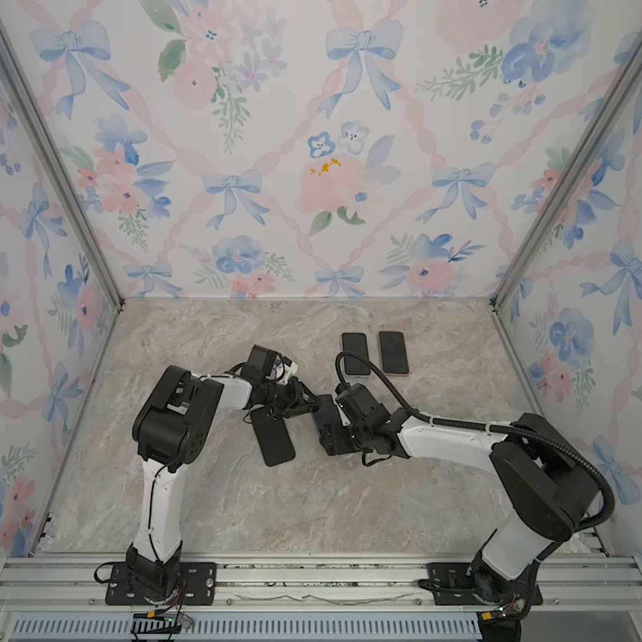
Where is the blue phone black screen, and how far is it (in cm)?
(355, 345), 112.2 cm
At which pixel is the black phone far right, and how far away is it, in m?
(394, 360), 1.086 m
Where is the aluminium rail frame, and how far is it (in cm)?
(620, 584), 77.5 cm
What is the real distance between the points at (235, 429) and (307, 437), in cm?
17.6
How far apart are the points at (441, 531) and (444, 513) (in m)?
0.04
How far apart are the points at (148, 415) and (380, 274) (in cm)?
85.2
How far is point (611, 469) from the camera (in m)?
0.84
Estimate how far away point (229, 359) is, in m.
1.10
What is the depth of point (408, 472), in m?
0.90
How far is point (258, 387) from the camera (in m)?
0.78
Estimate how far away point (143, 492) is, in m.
0.61
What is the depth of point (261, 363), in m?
0.86
